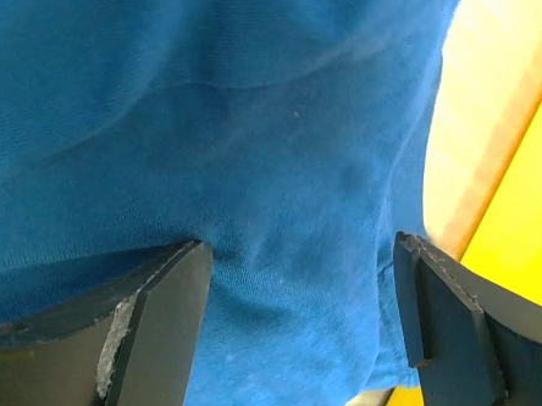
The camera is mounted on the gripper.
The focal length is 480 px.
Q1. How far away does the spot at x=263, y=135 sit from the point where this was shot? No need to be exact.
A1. 137 millimetres.

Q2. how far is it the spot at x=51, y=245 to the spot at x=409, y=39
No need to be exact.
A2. 121 millimetres.

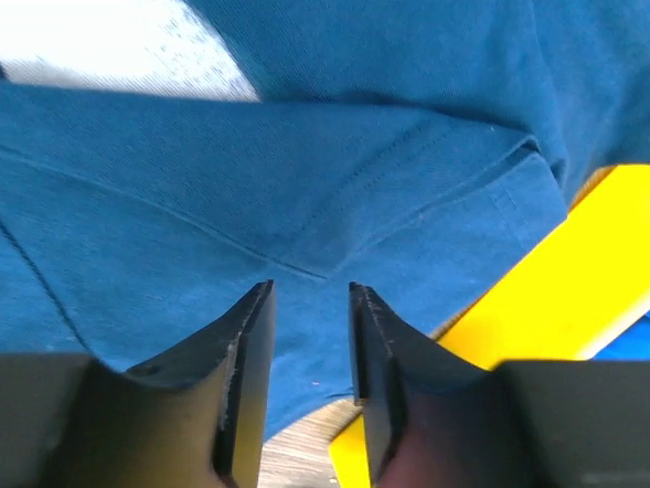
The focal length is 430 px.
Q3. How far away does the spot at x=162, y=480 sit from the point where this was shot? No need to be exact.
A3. 57 millimetres.

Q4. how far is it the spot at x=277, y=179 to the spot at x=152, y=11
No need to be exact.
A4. 58 millimetres.

